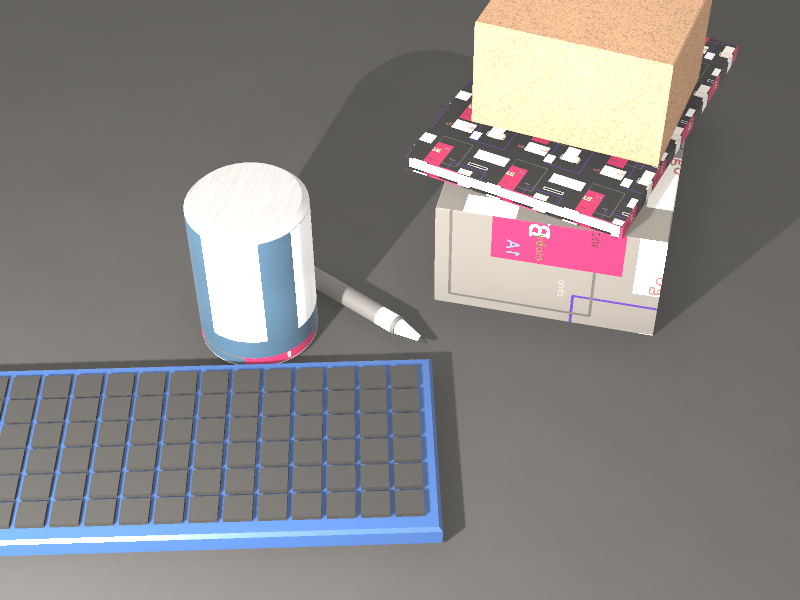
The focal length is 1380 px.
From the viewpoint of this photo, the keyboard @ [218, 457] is 0.79 m away.
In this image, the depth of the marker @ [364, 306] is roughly 0.88 m.
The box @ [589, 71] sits 0.83 m from the camera.
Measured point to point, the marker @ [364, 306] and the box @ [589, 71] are 0.20 m apart.
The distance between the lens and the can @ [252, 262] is 0.79 m.
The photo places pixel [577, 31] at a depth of 0.83 m.
